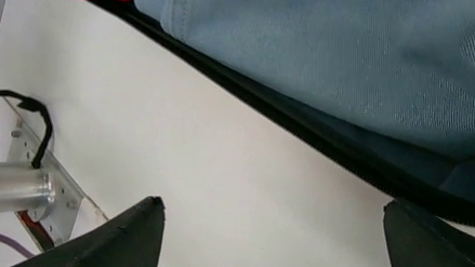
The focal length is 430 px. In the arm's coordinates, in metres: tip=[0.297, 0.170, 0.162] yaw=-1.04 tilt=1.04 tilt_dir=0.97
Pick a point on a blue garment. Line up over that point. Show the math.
Blue garment: at (440, 14)
Going straight down, the gripper lands at: (424, 184)
Gap right in the picture ≈ 0.042 m
Gap up in the picture ≈ 0.079 m
Picture right, in the arm's axes = (cos(yaw), sin(yaw)) = (cos(-1.04), sin(-1.04)) = (0.506, -0.862)
Picture up, in the arm's axes = (-sin(yaw), cos(yaw)) = (0.862, 0.506)
Move = gap right × picture right + gap up × picture up = 0.042 × (0.506, -0.862) + 0.079 × (0.862, 0.506) = (0.089, 0.004) m
New position = tip + move = (0.297, 0.170) + (0.089, 0.004) = (0.386, 0.174) m
Length of the move = √(0.089² + 0.004²) = 0.089 m
Lined up already (within 0.02 m)? 0.089 ≥ 0.02, so no
